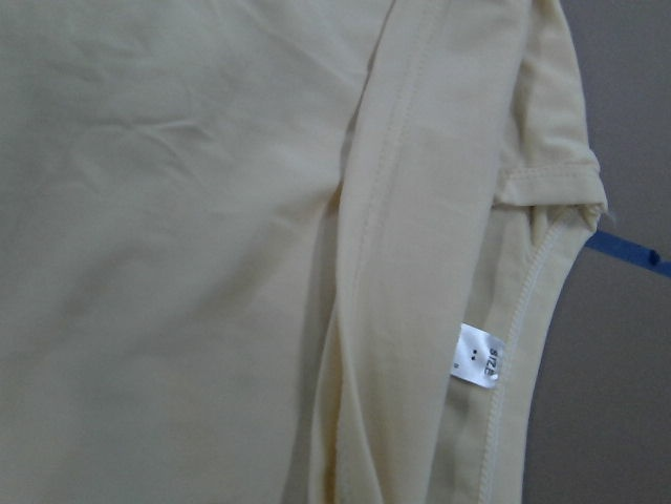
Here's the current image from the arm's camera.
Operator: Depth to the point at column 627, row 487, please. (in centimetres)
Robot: 19.1
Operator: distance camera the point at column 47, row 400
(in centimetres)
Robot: 16.4
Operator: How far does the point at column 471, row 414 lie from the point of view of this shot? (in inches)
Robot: 7.3
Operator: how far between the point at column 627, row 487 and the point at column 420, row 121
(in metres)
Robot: 0.171
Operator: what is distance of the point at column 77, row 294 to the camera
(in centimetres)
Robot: 17.0
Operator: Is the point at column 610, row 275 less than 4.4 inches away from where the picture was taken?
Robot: no
